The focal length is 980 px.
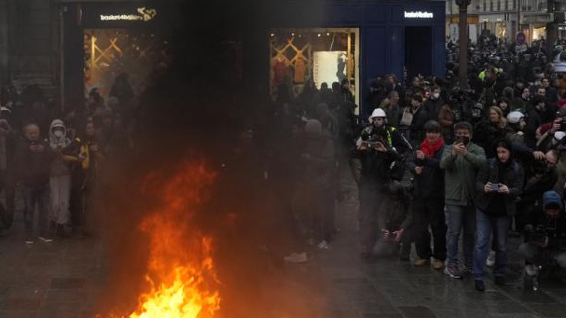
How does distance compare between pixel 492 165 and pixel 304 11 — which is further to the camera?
pixel 492 165

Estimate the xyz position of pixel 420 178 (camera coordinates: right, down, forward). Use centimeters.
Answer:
(162, 23, 1186)

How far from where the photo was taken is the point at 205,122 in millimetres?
6252

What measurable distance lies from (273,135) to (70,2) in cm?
1952

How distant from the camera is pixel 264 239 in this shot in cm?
725

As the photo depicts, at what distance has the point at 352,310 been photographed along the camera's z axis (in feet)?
33.6

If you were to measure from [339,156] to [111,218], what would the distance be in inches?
319

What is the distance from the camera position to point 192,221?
6.22m

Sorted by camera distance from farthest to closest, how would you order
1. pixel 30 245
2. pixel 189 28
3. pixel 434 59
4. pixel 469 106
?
1. pixel 434 59
2. pixel 469 106
3. pixel 30 245
4. pixel 189 28

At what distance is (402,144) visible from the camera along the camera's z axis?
44.7 ft

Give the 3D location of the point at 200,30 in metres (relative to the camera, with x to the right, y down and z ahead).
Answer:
(-0.52, -0.81, 6.16)

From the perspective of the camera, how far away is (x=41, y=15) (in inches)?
1117

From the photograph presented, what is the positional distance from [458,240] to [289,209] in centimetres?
214

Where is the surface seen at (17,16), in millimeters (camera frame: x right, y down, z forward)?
(-7795, -4195, 28202)

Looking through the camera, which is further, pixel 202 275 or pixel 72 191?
pixel 72 191

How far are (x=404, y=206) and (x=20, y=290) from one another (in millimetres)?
4962

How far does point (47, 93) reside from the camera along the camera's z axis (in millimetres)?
26826

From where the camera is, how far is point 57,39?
2840 cm

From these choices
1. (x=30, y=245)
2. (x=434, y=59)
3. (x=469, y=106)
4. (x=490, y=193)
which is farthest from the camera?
(x=434, y=59)

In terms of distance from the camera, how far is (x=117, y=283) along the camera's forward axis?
7002mm

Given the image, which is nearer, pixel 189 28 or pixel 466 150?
pixel 189 28

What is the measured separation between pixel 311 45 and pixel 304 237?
16.5 m

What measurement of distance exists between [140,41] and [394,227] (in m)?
6.53
